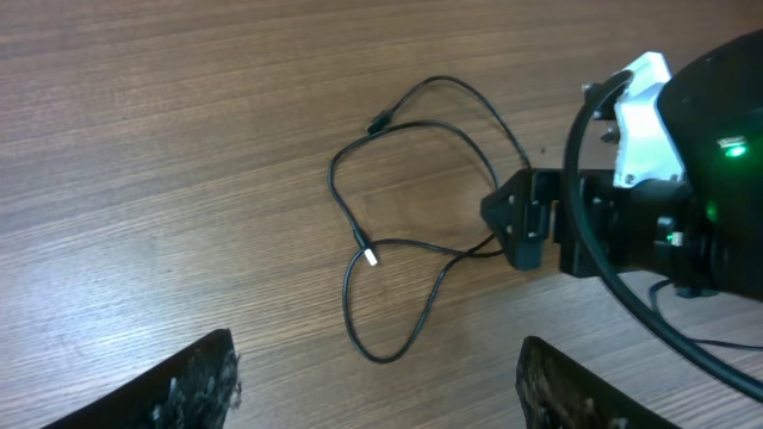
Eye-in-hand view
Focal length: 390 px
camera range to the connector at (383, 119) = 344 mm
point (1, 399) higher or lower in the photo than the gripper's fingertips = lower
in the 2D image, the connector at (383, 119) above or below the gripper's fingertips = above
